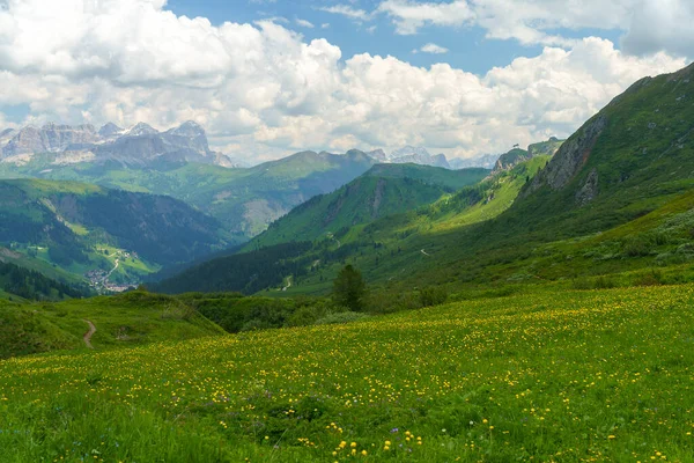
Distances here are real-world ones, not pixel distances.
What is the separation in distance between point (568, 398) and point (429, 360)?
895 cm

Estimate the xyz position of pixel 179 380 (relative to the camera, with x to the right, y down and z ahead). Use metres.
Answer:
(-7.64, 6.79, 20.67)

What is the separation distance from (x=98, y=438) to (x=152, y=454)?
133cm

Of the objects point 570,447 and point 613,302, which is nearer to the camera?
point 570,447

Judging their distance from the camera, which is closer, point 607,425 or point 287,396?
point 607,425

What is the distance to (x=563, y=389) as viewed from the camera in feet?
51.6

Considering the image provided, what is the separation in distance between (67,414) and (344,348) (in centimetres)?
1995

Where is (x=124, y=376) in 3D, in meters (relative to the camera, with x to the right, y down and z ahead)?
(-10.97, 7.15, 22.28)

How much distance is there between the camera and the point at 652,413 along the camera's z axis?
1273 cm

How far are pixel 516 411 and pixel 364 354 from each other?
44.0 ft

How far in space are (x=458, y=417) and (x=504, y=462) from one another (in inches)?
112

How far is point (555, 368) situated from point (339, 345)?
49.8ft

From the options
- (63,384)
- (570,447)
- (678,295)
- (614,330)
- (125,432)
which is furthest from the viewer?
(678,295)

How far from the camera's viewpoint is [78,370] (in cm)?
2639

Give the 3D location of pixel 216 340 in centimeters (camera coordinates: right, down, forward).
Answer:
(-1140, 957, 3962)

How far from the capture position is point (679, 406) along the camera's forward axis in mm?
13125

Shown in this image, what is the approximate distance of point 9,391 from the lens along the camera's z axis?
20.7m

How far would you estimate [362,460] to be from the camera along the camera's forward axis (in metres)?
9.52

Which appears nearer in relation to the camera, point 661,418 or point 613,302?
point 661,418

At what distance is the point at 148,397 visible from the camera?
53.7 ft

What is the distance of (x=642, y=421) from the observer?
12.3 meters

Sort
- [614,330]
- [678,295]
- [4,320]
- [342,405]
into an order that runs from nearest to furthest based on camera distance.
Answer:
1. [342,405]
2. [614,330]
3. [678,295]
4. [4,320]

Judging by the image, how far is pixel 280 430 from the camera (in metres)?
12.3
